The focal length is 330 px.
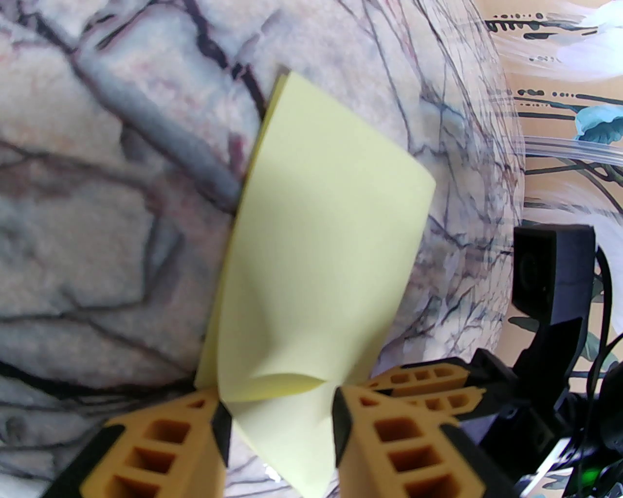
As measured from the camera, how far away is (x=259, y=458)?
0.354 feet

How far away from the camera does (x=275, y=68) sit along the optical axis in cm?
8.9

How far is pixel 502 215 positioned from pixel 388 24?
1.110 ft

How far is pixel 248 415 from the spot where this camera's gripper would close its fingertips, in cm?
1.8

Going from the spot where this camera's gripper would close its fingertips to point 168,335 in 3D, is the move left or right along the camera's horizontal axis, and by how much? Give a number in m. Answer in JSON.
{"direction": "left", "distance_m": 0.024}

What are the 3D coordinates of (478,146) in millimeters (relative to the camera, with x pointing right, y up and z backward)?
(179, 84, -245)

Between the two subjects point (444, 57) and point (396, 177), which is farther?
point (444, 57)

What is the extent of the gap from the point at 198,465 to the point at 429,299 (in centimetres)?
17.9

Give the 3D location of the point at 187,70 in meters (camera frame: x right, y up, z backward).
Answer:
(-0.024, 0.043, -0.071)

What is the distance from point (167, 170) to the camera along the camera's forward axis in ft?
0.240

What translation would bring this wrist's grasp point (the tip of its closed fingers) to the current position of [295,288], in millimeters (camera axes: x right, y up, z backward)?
(9, 30, -13)

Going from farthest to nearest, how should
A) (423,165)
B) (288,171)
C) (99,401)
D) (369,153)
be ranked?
(423,165) > (369,153) > (288,171) > (99,401)

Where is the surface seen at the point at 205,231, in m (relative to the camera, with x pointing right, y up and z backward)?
(-0.020, 0.002, -0.082)

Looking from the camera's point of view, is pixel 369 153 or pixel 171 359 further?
pixel 369 153

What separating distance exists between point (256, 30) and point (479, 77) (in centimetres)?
28.8

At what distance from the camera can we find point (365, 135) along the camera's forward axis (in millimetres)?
120

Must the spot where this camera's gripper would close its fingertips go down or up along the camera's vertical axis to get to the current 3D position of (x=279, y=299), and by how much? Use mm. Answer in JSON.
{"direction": "up", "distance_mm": 27}

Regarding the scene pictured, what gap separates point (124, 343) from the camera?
0.230 ft

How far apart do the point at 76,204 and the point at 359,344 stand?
12.2cm

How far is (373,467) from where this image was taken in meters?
0.051

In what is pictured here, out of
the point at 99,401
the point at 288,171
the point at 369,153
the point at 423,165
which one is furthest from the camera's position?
the point at 423,165

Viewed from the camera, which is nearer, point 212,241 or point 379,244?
point 212,241

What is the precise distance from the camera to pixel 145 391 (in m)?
0.075

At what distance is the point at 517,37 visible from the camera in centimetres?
33.0

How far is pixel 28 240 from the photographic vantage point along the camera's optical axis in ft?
0.172

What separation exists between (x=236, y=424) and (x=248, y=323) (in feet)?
0.127
